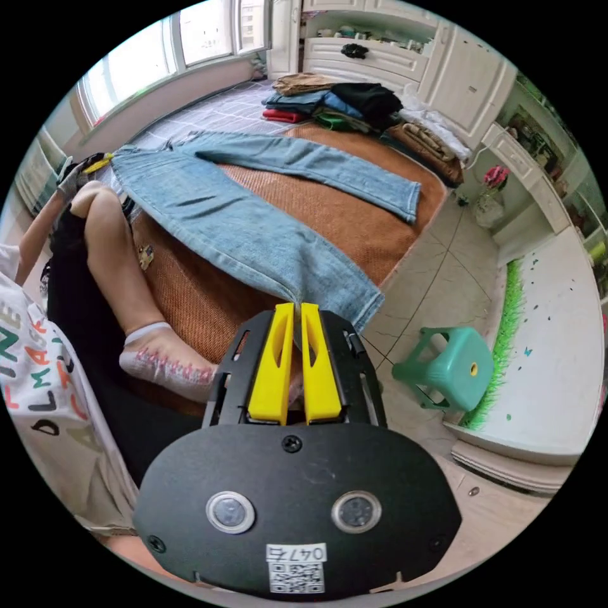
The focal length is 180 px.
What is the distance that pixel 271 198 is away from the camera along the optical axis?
0.397m

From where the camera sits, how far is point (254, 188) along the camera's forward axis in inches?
15.93

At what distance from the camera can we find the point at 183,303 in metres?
0.310

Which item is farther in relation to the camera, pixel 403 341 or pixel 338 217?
pixel 403 341

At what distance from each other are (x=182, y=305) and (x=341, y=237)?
14.47 inches

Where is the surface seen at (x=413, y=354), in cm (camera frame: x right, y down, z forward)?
(56.4, 23.5, 79.9)

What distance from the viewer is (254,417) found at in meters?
0.058

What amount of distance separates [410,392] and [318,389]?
105.8 cm

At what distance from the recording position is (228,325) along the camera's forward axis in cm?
30.4

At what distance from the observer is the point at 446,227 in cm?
110.8

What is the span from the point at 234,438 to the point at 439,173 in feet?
3.042

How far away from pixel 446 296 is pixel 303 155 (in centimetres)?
114.7

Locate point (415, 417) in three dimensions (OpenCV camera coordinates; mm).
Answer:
(648, 631, 795)

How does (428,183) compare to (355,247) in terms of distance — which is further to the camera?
(428,183)

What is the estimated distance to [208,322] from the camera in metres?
0.302

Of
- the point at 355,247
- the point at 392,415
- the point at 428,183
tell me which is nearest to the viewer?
the point at 355,247

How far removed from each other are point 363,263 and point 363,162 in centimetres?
43.1

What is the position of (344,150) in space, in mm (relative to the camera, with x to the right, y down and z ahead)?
(148, -583, 493)

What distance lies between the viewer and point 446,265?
3.308ft

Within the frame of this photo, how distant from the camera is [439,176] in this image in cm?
47.6

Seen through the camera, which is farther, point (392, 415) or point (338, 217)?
point (392, 415)

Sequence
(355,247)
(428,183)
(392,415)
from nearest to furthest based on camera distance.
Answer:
(355,247)
(428,183)
(392,415)

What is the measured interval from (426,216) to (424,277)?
0.683 metres
